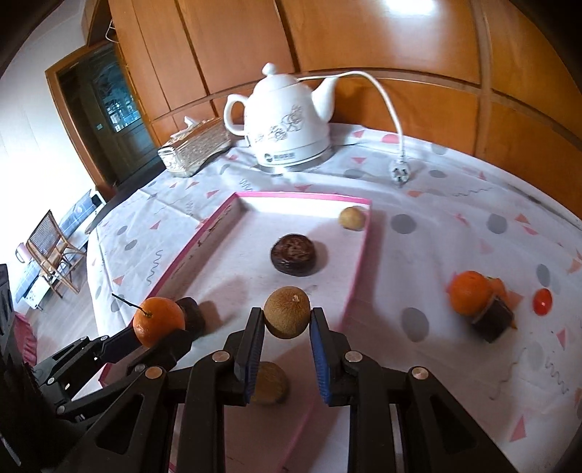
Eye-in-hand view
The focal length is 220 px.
Of the surface at 291,417 and the surface at 459,226, which one is farther from the camera?
Answer:
The surface at 459,226.
Tell me how far into the scene the surface at 154,190 sits, measured from the camera.
Answer:
20.4 inches.
Which is further into the scene, the surface at 303,337 or the surface at 474,218?
Answer:
The surface at 474,218.
In terms of depth, which comes first from the camera: the surface at 281,251 or the surface at 325,437?
Answer:
The surface at 325,437.
